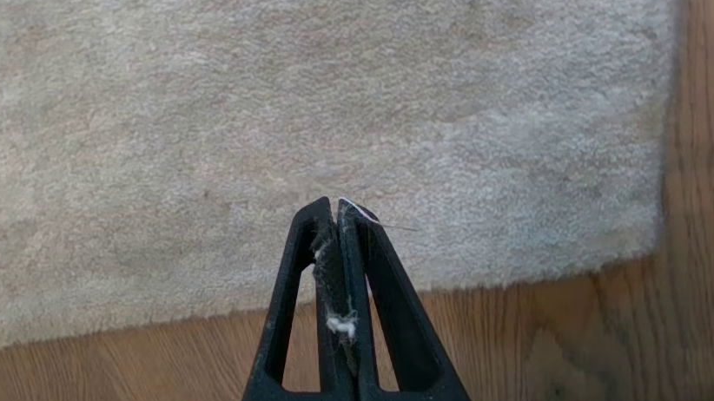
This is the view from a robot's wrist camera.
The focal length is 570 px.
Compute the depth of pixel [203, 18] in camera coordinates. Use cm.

40.8 cm

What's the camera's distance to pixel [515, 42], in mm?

412 mm

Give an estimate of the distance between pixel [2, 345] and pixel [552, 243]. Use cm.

50.6 cm

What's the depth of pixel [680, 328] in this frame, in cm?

49.2 cm

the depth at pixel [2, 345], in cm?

50.5 cm

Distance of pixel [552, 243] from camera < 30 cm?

no

